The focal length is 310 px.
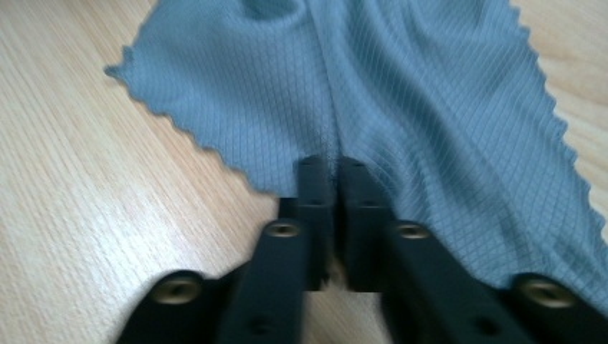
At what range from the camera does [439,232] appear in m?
0.094

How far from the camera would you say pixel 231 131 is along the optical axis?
114 mm

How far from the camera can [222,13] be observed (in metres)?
0.124

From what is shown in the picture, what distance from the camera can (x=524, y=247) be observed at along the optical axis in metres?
0.091

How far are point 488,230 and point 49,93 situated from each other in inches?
7.15

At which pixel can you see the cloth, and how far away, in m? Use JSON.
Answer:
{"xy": [373, 92], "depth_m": 0.122}

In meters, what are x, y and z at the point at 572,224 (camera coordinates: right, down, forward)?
(0.083, 0.016, 0.095)

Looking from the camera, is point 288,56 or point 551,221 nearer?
point 551,221

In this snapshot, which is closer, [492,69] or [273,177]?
[273,177]

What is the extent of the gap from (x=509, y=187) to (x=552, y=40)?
0.105m

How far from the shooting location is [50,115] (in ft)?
0.433

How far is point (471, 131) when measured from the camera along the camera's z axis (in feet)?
0.358

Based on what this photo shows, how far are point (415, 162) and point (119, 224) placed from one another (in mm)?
106

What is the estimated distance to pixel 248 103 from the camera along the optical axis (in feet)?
0.384

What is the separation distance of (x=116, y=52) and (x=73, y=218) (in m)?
0.082

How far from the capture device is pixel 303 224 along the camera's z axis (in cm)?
7.4

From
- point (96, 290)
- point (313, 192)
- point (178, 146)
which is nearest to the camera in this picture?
point (313, 192)

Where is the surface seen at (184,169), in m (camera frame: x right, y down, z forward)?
(-0.046, -0.001, 0.122)
